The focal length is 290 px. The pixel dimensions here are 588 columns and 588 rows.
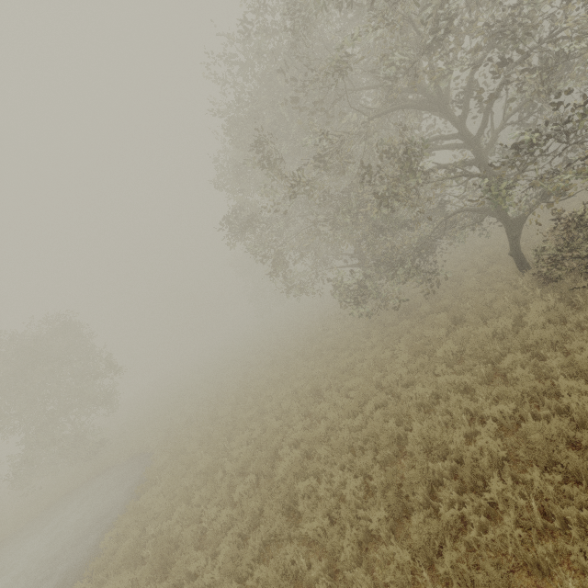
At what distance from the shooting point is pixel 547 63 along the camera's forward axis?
8.72m

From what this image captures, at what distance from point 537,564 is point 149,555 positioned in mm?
10017

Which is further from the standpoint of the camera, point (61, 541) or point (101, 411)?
point (101, 411)

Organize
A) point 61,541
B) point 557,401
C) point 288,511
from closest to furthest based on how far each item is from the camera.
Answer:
point 557,401 < point 288,511 < point 61,541

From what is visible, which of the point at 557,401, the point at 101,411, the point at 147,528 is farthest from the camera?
the point at 101,411

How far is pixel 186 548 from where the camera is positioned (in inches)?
304

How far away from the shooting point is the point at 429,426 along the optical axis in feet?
24.1

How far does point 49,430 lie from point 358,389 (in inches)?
824

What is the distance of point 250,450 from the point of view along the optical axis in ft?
35.6

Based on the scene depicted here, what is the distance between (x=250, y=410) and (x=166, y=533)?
19.4 ft

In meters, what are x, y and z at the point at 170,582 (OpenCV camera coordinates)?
(-2.92, 6.84, 6.96)

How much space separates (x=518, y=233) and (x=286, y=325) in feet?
84.7

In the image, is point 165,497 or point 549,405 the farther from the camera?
point 165,497

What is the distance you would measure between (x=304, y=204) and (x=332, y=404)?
439 inches

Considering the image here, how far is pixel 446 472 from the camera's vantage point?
19.5 feet

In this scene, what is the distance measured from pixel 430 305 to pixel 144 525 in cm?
1436

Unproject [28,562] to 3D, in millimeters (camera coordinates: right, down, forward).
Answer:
(-11678, 11840, 12953)

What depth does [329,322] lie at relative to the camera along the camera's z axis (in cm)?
2386

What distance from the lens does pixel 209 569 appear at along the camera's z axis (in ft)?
22.1

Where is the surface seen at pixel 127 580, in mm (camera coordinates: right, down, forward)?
(-4303, 7384, 7586)

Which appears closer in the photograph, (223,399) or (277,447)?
(277,447)
